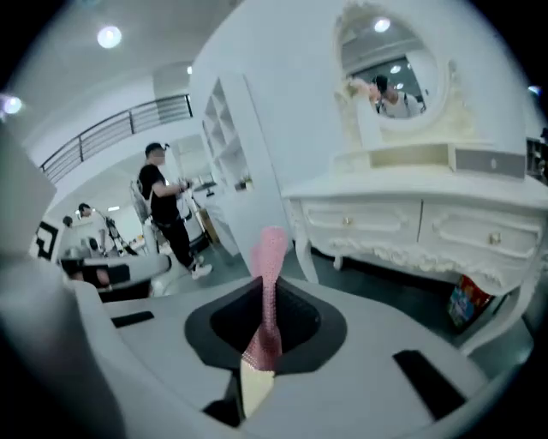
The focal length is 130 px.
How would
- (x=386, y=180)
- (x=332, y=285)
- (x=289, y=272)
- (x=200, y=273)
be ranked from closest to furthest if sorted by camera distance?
(x=386, y=180) < (x=332, y=285) < (x=289, y=272) < (x=200, y=273)

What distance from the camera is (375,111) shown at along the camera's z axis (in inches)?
15.09

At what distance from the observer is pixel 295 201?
0.55m

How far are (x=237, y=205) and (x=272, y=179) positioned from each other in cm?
42.8

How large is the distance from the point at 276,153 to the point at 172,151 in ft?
10.35

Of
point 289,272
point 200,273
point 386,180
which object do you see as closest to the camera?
point 386,180

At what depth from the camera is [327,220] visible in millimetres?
428

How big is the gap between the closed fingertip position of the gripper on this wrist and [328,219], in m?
0.38

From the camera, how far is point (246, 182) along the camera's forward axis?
49.09 inches

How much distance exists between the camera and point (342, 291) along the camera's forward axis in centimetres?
78.4

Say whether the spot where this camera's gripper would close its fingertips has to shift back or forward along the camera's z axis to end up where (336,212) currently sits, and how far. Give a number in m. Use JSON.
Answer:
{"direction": "forward", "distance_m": 0.280}

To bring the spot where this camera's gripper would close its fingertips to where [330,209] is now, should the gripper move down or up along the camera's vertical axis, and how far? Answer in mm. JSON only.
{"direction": "up", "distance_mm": 69}

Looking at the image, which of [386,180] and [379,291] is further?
[379,291]

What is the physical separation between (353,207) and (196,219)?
255.7cm

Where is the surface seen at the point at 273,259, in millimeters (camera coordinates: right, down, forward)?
(1, 36, 101)

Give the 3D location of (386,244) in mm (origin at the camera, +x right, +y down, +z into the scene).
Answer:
(338, 89, 306)

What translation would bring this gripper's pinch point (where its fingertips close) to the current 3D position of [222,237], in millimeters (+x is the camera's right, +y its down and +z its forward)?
(-675, 249, 1562)

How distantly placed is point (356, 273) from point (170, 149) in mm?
4013

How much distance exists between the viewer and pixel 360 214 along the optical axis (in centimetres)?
33.3

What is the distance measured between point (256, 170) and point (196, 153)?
123.28 inches

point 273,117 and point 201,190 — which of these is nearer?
point 273,117

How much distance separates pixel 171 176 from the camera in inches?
99.42

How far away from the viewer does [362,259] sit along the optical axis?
83.6 cm

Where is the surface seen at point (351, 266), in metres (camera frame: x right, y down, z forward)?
(0.642, 0.420, 0.920)

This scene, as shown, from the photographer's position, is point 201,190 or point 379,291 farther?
point 201,190

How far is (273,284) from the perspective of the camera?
0.314ft

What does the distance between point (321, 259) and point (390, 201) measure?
1.02 m
